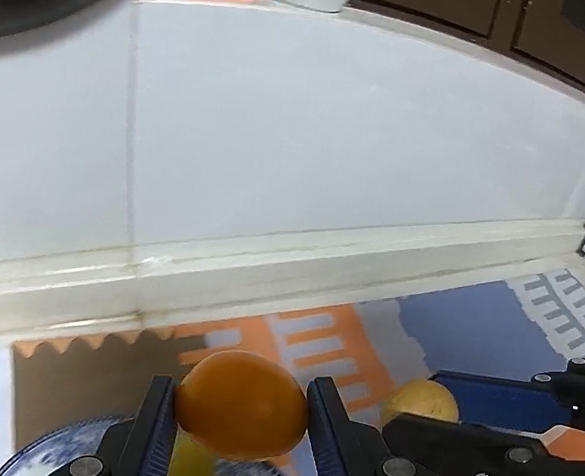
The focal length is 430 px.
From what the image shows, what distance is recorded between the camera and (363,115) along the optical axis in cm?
33.0

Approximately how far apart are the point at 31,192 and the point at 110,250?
8.0cm

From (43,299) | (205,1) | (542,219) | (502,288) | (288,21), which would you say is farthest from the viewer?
(542,219)

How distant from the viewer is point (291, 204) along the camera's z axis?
1.172 feet

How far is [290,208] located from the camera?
0.360 m

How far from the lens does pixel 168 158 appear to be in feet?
0.939

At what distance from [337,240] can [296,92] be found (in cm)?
15.6

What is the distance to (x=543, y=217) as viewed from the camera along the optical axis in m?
0.555

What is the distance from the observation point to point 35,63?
207mm

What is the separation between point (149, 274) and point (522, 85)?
1.316 feet

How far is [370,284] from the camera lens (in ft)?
1.433

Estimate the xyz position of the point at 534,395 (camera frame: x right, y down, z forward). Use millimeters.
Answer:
(93, 55, 135)

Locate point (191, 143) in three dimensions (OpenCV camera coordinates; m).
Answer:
(-0.068, -0.066, 0.287)

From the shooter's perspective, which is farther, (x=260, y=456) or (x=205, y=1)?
(x=205, y=1)

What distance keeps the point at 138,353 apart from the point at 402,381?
219 mm

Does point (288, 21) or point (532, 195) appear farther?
point (532, 195)

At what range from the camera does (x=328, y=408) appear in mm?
100

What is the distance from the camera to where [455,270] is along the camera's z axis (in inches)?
19.50

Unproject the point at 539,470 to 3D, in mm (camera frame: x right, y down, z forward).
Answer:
(66, 57, 86)

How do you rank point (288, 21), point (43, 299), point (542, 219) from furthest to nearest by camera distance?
point (542, 219)
point (43, 299)
point (288, 21)

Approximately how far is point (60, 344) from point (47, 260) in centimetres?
6.6

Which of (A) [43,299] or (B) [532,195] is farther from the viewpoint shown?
(B) [532,195]

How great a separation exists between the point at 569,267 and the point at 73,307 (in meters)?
0.686
